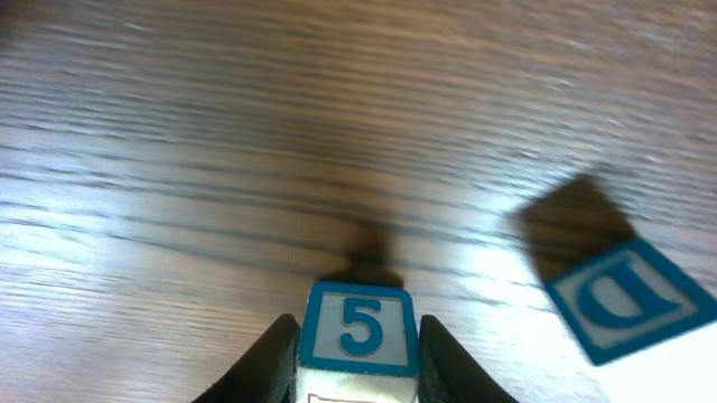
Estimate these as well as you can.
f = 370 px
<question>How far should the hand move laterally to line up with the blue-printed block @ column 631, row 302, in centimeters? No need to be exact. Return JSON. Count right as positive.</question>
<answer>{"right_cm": 7}</answer>
